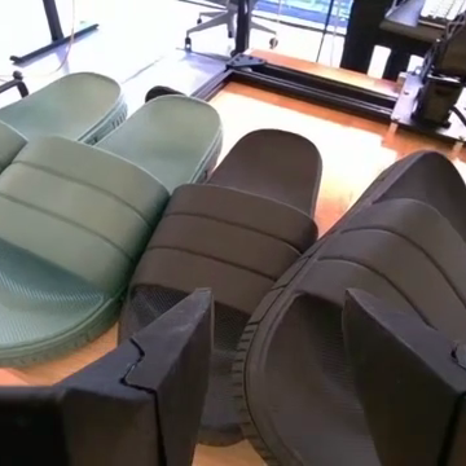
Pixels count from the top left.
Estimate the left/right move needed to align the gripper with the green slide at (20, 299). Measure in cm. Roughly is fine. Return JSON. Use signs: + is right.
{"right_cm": -12}
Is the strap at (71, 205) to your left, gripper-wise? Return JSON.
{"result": true}
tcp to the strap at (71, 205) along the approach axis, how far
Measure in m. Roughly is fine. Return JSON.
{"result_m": 0.11}
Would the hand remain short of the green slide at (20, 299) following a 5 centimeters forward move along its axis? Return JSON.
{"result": true}
